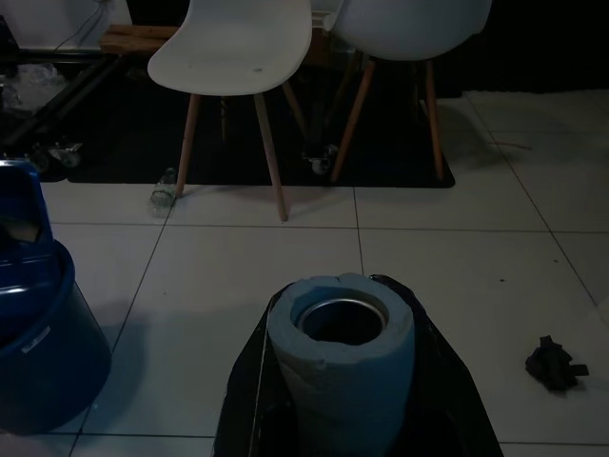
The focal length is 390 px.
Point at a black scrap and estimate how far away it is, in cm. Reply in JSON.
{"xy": [552, 364], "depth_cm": 80.3}
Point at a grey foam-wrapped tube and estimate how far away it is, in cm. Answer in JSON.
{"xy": [342, 357], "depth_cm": 6.0}
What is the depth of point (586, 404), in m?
0.799
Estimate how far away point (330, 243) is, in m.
1.092
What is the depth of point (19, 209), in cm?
70.7
